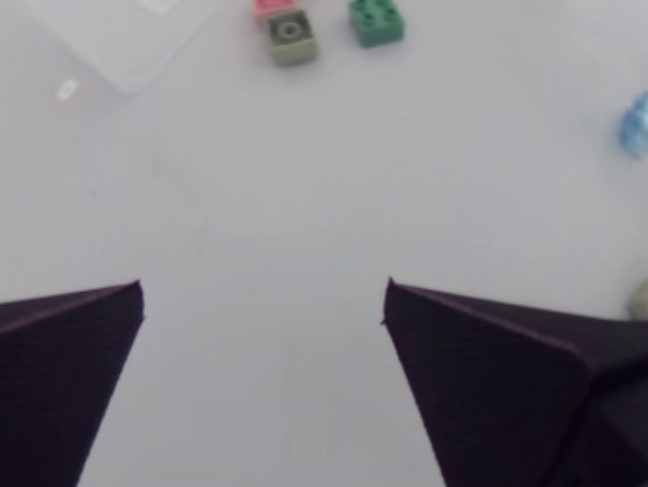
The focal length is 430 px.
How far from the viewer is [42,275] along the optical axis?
25.6 cm

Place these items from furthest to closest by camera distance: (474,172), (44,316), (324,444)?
(474,172) > (324,444) > (44,316)

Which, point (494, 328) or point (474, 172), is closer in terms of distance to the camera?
point (494, 328)

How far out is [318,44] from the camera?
27.8cm

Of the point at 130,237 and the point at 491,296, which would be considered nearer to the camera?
the point at 491,296

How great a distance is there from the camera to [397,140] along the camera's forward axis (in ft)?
0.844

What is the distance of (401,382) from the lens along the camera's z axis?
0.741ft

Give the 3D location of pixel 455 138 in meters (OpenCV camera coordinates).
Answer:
(0.084, -0.064, 0.254)

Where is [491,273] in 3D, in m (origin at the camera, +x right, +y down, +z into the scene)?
(0.097, 0.020, 0.235)

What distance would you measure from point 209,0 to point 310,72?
0.118m

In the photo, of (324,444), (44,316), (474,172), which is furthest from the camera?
(474,172)

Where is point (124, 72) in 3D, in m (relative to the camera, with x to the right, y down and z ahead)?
(-0.155, -0.132, 0.288)

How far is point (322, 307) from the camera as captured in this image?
23.9cm

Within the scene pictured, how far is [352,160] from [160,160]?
0.419 ft

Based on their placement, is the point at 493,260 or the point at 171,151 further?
the point at 171,151

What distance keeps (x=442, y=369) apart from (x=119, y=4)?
38.6 centimetres

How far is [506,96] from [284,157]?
15.6cm

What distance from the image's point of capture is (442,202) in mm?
247

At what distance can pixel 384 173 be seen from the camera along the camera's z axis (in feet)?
0.830

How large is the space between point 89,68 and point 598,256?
406mm

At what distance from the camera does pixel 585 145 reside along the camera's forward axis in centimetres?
24.6

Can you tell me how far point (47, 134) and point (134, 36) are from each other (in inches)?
4.32

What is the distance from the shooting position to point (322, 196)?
9.97 inches
